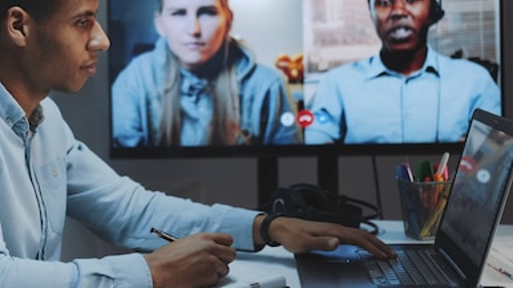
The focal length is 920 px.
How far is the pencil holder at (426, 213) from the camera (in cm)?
179.6
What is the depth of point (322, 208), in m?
1.863
